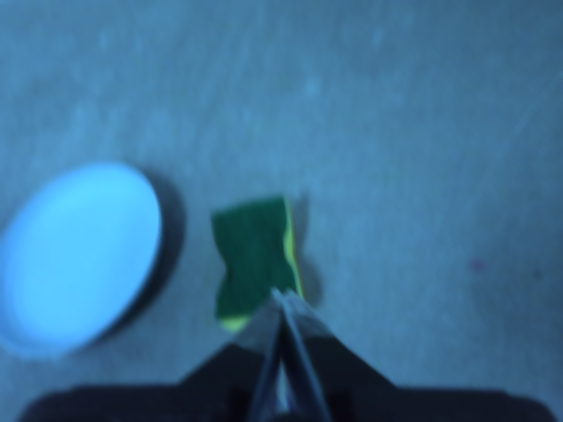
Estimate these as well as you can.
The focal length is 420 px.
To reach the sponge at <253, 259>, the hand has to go left.
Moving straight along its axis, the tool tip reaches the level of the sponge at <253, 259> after 18 centimeters.
